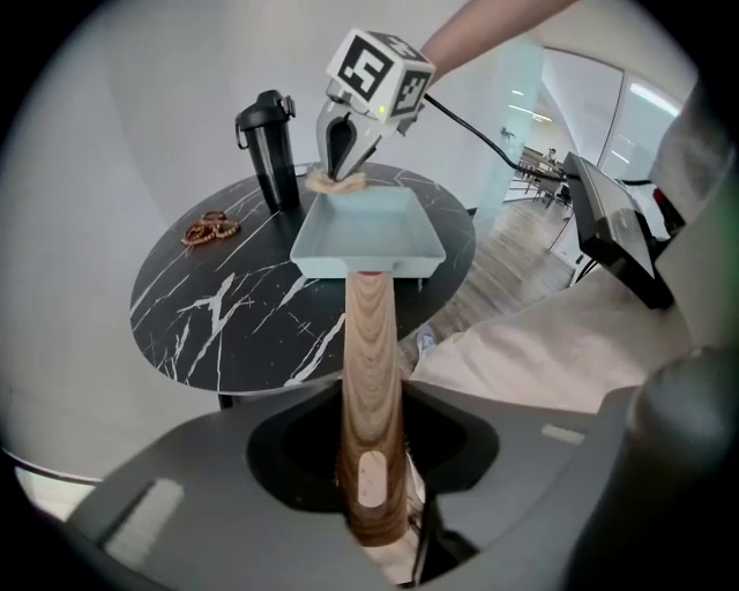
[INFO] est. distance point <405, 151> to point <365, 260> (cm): 118.3
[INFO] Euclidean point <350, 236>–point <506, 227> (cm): 242.9
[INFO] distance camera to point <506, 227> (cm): 174.8
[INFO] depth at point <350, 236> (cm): 24.3
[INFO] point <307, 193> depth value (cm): 36.4
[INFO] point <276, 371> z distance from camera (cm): 13.4
